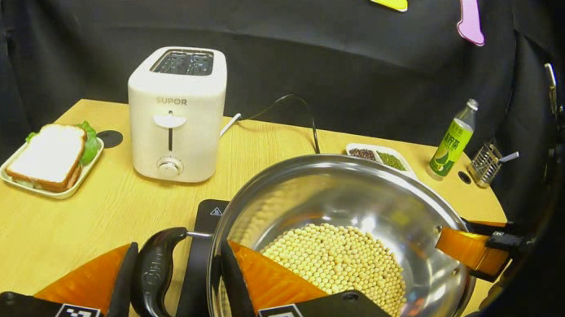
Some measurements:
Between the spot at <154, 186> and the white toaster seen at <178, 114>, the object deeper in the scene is the spot at <154, 186>.
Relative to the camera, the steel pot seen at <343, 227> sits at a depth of 0.260 metres.
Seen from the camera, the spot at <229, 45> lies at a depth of 0.495 metres.
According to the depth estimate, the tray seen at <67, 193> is 0.226 metres from the camera.
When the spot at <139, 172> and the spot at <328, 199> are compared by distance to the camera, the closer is the spot at <328, 199>.
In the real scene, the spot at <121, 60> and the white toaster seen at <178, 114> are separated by 0.336 metres, point to point.
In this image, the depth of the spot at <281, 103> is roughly 0.596 metres.
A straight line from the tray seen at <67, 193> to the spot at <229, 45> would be 0.447 metres long.
